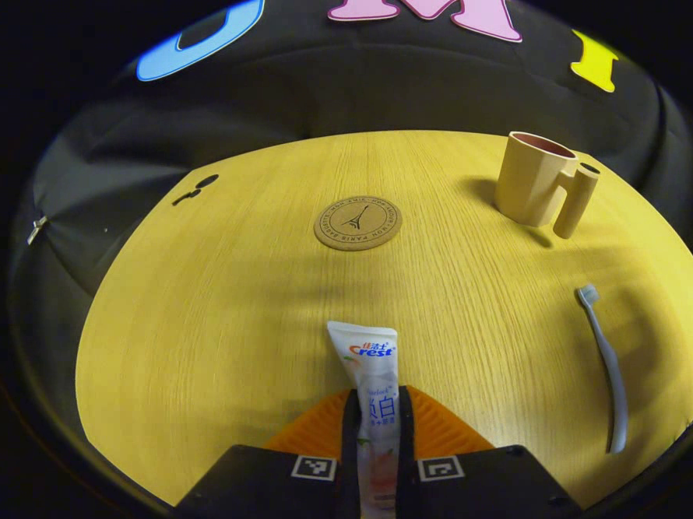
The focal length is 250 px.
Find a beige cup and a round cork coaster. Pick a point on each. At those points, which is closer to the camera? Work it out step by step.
Beige cup: at (533, 179), depth: about 18.4 cm
Round cork coaster: at (357, 223), depth: about 24.8 cm
Comparison: 18.4 < 24.8
Closer: beige cup
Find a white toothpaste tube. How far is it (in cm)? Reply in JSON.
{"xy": [374, 373], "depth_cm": 13.0}
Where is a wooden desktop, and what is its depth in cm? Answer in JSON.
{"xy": [195, 327], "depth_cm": 18.4}
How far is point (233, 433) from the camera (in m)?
0.130
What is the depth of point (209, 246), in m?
0.248
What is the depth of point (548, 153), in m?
0.149
